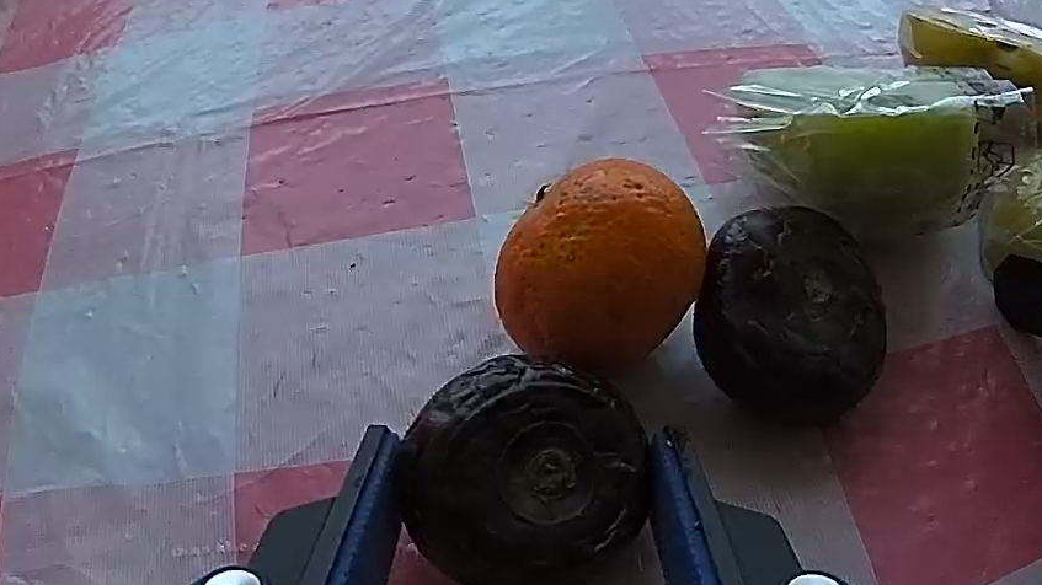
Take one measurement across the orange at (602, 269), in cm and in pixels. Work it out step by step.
Physical span ≈ 3.3 cm
Endpoints: (528, 208), (672, 327)
Span in pixels = √((672 − 528)² + (327 − 208)²) = 187 px
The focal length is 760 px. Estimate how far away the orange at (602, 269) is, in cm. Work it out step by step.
Distance from the camera = focal length × physical span ÷ span in pixels = 760 × 3.3 ÷ 187 = 13.4 cm
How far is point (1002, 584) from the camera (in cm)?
11.7
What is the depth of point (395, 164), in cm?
18.9
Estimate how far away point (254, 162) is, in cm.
19.0
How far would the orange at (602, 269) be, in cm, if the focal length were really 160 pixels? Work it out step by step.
Distance from the camera = focal length × physical span ÷ span in pixels = 160 × 3.3 ÷ 187 = 2.8 cm
